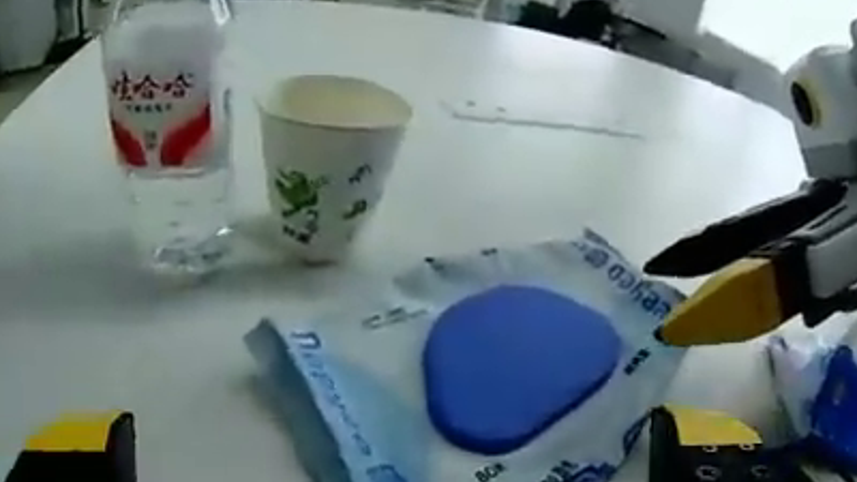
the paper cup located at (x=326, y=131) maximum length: 97 millimetres.
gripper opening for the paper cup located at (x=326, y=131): 58 millimetres.
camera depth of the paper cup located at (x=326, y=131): 184 millimetres.
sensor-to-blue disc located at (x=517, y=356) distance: 188 millimetres.
